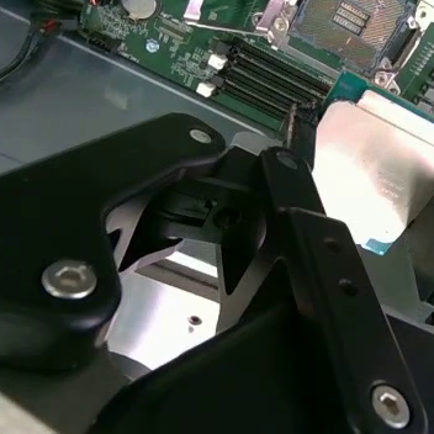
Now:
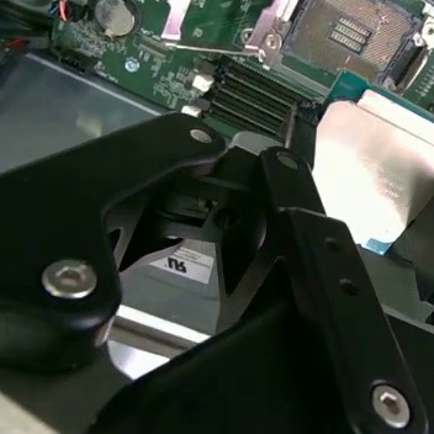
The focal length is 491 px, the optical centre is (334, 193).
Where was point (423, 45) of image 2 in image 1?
[416, 27]
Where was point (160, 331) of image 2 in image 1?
[187, 267]
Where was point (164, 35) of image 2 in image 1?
[186, 15]
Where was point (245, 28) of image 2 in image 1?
[256, 12]
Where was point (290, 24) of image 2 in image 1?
[296, 8]
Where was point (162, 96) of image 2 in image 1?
[179, 75]
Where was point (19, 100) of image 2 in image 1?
[54, 75]
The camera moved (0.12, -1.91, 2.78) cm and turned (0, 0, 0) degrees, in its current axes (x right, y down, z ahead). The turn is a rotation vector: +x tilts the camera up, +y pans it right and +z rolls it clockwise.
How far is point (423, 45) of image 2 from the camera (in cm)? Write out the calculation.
In image 1: (416, 27)
Lens distortion: small
Corrected for the turn = (416, 27) rotated by (0, 0, 0) degrees = (416, 27)
Shift in y = 27 - 45 = -18 px
Pixels from centre = 27 - 193 = -166 px
Depth = (focal length × move down - pixels from centre × move ahead) / shift = (491 × (-1.91) - (-166) × 2.78) / (-18) = (-937.81 - (-461.48)) / (-18) = -476.33 / (-18) = 26.5 cm
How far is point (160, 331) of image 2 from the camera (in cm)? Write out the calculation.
In image 1: (187, 267)
Lens distortion: small
Corrected for the turn = (187, 267) rotated by (0, 0, 0) degrees = (187, 267)
Shift in y = 267 - 331 = -64 px
Pixels from centre = 267 - 193 = 74 px
Depth = (focal length × move down - pixels from centre × move ahead) / shift = (491 × (-1.91) - 74 × 2.78) / (-64) = (-937.81 - 205.72) / (-64) = -1143.53 / (-64) = 17.9 cm
